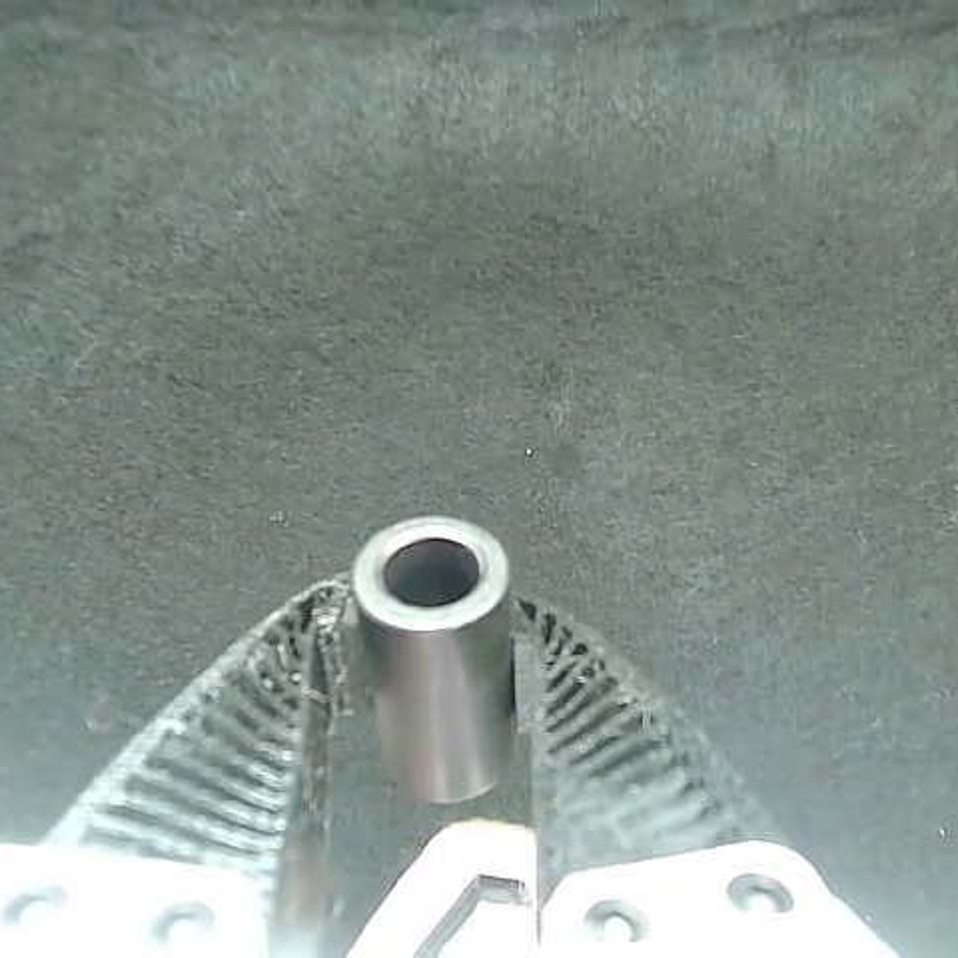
### Give the depth of the dark metal sleeve relative to the camera.
~11.7 centimeters

### How wide must the gripper open to fit around the dark metal sleeve?
~1.9 centimeters

### What's the biggest dimension of the dark metal sleeve?
~4.3 centimeters

